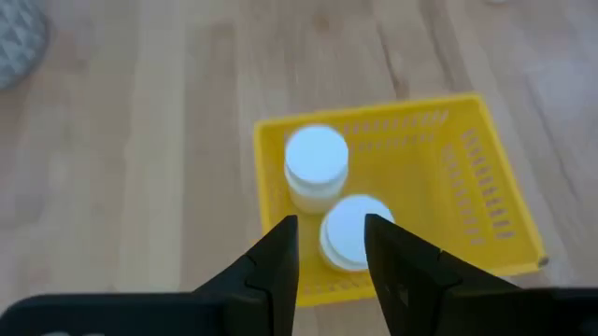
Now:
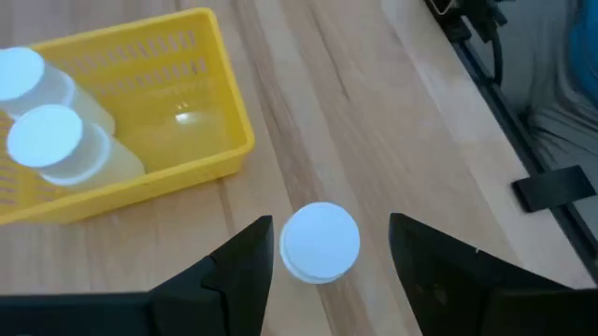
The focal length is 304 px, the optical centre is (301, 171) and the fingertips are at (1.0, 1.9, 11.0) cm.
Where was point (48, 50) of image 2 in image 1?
[328, 120]
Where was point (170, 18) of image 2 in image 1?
[441, 101]
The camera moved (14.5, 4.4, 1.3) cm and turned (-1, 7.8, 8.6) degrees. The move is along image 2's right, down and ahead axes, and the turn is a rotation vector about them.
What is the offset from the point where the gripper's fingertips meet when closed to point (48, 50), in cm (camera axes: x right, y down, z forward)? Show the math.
In image 1: (328, 120)
Lens distortion: small
Without the rotation = (328, 120) rotated by (1, -7.8, -8.6) degrees = (278, 114)
Parallax in x = 278 - 48 = 230 px
Pixels from centre = 278 - 301 = -23 px
Depth = (focal length · move right - pixels from centre · move ahead) / parallax = (304 · 14.5 - (-23) · 1.3) / 230 = (4408 - (-29.9)) / 230 = 4437.9 / 230 = 19.3 cm
Right of the camera ≈ -16.3 cm
Down from the camera ≈ -7.8 cm
From the fingertips = (right, down, depth) - fingertips = (-16.3, -7.8, 19.3) - (1.0, 1.9, 11.0) = (-17.3, -9.7, 8.3) cm
Would the fingertips close on that exact spot? no
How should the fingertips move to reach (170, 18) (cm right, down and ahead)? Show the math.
In image 1: (441, 101)
Lens distortion: small
Without the rotation = (441, 101) rotated by (1, -7.8, -8.6) degrees = (383, 83)
Parallax in x = 383 - 170 = 213 px
Pixels from centre = 383 - 301 = 82 px
Depth = (focal length · move right - pixels from centre · move ahead) / parallax = (304 · 14.5 - 82 · 1.3) / 213 = (4408 - 106.6) / 213 = 4301.4 / 213 = 20.2 cm
Right of the camera ≈ -8.8 cm
Down from the camera ≈ -10.3 cm
From the fingertips = (right, down, depth) - fingertips = (-8.8, -10.3, 20.2) - (1.0, 1.9, 11.0) = (-9.8, -12.2, 9.2) cm
Would the fingertips close on that exact spot? no
